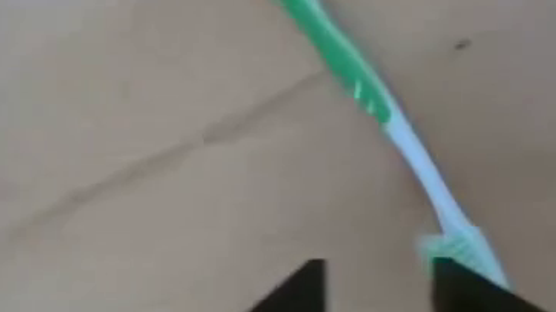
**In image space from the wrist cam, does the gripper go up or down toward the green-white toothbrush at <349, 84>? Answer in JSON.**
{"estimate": "up"}

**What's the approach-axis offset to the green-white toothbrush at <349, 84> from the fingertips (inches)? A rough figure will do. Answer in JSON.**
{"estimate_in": 2}

